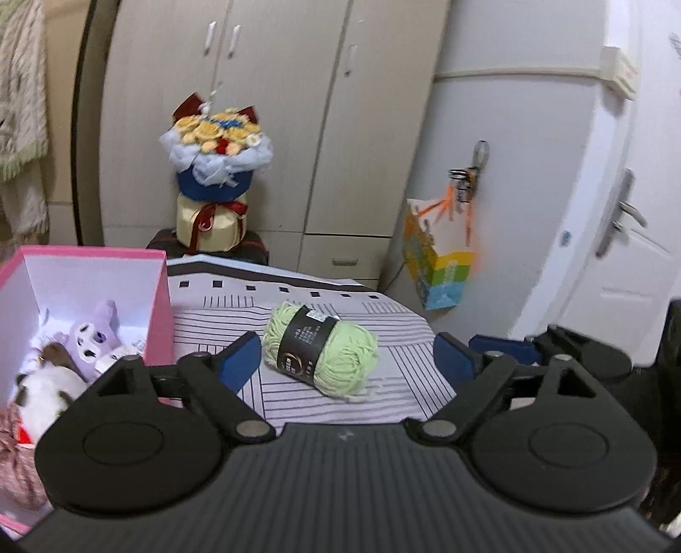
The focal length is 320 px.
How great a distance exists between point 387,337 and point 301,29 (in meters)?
0.851

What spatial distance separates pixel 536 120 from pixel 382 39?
0.548 metres

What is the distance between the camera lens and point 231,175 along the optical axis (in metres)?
0.659

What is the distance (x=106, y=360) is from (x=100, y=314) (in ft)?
0.262

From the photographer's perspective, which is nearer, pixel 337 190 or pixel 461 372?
pixel 461 372

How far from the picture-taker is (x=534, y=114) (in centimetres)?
57.1

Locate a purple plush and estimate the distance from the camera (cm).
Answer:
(96, 336), 24.6 cm

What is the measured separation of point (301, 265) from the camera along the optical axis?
1.132 metres

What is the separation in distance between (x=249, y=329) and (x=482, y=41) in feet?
3.227

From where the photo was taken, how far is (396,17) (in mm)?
779

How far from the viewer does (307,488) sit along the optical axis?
44mm

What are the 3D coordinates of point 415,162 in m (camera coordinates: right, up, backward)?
(0.259, 0.363, -1.096)

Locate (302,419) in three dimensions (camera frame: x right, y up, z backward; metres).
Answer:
(-0.042, -0.160, -0.293)

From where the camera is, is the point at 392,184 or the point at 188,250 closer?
the point at 188,250

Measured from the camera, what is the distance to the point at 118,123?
685 millimetres

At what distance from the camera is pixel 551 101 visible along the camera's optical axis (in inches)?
20.26

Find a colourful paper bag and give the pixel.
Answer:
(439, 264)

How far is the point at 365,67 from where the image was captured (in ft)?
2.782

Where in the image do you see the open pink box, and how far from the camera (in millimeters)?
(158, 306), 245 millimeters

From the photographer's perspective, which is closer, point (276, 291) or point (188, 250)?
point (276, 291)

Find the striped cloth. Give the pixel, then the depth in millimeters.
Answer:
[341,404], 322 millimeters
